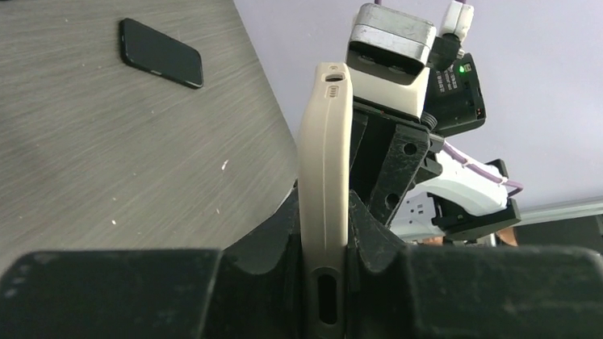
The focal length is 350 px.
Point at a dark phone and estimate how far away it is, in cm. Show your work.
Location: (153, 52)
Edge pixels: (120, 37), (203, 76)
Span in pixels = √((203 - 120)² + (76 - 37)²) = 92 px
Actual span ≈ 15.0 cm
Distance = focal length · actual span / span in pixels = 350 · 15.0 / 92 = 57.1 cm
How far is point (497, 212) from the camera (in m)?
0.489
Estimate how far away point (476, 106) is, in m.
0.276
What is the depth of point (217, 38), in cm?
72.1
